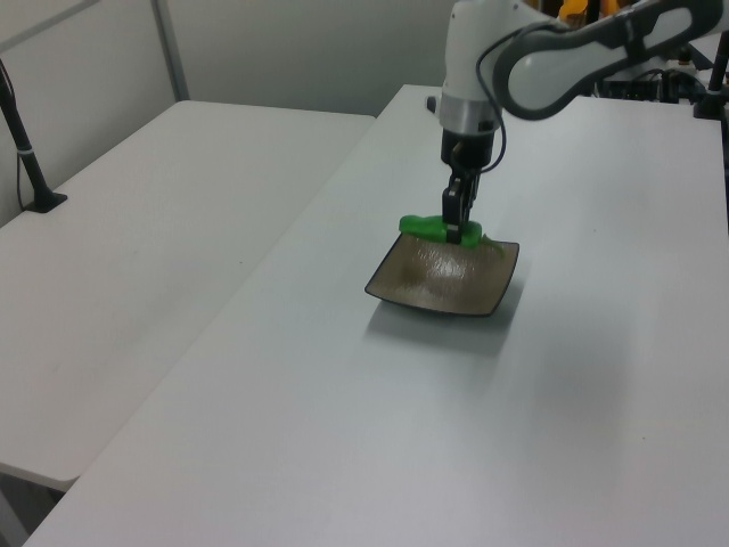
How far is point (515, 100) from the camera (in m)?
0.846
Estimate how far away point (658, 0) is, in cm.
77.7
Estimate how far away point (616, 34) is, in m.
0.794
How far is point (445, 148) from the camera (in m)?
1.008
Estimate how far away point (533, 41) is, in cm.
82.4
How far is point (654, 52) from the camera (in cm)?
79.9
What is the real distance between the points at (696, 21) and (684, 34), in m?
0.018
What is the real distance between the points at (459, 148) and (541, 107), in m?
0.170
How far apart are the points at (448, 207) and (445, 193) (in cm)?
2.6
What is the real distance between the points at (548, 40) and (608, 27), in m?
0.067
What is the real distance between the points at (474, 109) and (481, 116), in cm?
1.4
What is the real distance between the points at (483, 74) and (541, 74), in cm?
12.3
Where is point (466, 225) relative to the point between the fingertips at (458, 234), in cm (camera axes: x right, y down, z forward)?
1.4, -1.5, 1.1
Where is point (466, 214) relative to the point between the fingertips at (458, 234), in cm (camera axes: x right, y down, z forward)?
1.3, -3.1, 0.3
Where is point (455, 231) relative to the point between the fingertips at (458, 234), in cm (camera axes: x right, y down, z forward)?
-1.1, -0.1, -3.9
